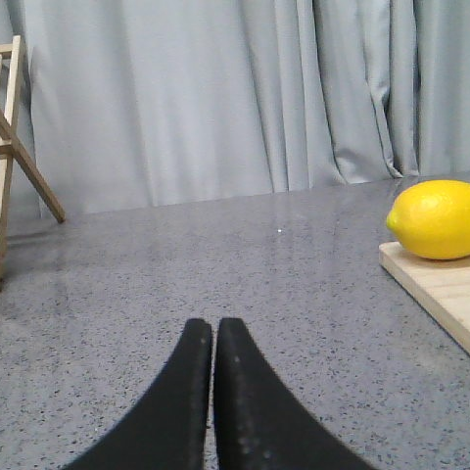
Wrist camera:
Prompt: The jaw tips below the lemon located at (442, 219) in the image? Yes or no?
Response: yes

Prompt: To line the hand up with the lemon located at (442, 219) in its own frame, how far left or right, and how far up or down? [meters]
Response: right: 0.176 meters / down: 0.060 meters

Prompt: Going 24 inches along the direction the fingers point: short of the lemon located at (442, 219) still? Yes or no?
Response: no

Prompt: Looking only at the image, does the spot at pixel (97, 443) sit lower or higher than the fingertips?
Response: lower

